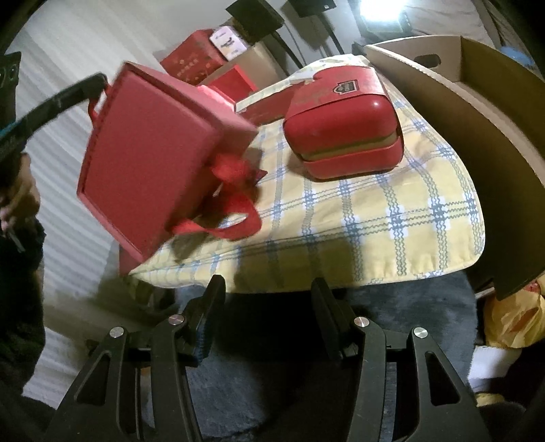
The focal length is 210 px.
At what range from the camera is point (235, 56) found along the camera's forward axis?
2.108 ft

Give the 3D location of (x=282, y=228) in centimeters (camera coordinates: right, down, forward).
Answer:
(1.1, 0.2, 15.9)

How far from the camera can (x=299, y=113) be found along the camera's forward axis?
0.121m

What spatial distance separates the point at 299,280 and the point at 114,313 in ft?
2.322

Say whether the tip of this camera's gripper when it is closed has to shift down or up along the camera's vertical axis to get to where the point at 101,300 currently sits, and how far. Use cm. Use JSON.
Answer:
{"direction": "down", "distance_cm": 20.6}

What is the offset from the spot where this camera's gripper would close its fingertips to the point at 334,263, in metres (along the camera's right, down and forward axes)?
(0.042, -0.012, 0.000)

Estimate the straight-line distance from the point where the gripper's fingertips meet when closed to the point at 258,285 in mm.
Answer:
29

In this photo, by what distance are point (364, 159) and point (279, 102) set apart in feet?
0.668

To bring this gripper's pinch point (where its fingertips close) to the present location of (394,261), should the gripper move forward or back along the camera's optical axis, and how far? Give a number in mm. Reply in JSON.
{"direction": "back", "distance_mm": 20}

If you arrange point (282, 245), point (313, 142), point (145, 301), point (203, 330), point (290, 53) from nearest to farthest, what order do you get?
point (203, 330)
point (313, 142)
point (282, 245)
point (145, 301)
point (290, 53)

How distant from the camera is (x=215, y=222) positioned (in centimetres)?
20.5

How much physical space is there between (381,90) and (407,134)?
0.070 m

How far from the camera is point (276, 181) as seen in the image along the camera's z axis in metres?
0.195

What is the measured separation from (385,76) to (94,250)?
836 millimetres

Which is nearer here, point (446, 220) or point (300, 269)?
point (446, 220)

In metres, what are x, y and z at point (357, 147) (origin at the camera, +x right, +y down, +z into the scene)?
(0.058, -0.051, 0.119)

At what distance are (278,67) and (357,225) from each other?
37.64 inches

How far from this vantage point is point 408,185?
10.8 centimetres

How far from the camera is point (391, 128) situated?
100mm

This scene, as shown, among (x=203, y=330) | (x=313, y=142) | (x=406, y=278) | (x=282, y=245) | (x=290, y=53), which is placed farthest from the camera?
(x=290, y=53)

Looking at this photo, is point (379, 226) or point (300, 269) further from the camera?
point (300, 269)

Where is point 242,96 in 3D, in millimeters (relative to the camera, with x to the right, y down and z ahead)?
(-98, -503, 697)

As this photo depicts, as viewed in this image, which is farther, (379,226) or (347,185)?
(347,185)

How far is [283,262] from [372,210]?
7.0 cm

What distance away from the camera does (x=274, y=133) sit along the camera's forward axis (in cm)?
25.2

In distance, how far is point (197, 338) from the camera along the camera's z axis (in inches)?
2.75

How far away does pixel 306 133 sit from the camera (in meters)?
0.123
